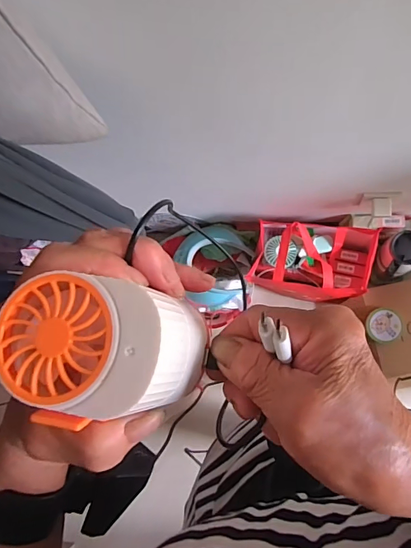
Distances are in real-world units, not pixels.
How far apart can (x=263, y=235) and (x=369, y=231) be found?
0.264 metres

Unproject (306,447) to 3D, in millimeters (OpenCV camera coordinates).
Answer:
(39, 65, 145)

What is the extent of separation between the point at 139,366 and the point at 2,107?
344 millimetres

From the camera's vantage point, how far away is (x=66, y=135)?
46.1cm

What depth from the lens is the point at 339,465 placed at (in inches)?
5.65

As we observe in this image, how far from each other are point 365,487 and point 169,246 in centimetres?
112.2

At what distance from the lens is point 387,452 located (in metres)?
0.143

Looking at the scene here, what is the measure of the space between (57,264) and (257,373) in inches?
3.69

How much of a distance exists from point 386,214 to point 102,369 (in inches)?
34.22

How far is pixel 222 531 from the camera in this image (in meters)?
0.230

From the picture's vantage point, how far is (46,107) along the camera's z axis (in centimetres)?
42.2

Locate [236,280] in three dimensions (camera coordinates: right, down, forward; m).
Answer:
(0.101, 0.023, 1.165)

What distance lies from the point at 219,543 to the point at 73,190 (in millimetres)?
467

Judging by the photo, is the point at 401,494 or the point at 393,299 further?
the point at 393,299

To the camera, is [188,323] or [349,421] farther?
[188,323]

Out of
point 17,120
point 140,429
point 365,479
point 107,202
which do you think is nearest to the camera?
point 365,479

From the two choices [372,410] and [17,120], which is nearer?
[372,410]

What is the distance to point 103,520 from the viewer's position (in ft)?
0.915

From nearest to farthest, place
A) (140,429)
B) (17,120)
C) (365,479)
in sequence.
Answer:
(365,479)
(140,429)
(17,120)

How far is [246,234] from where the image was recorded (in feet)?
3.880

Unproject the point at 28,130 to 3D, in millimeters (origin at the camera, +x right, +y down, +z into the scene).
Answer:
(-173, -144, 432)

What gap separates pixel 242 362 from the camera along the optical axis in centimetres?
17.6

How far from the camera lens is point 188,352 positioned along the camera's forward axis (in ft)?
0.570
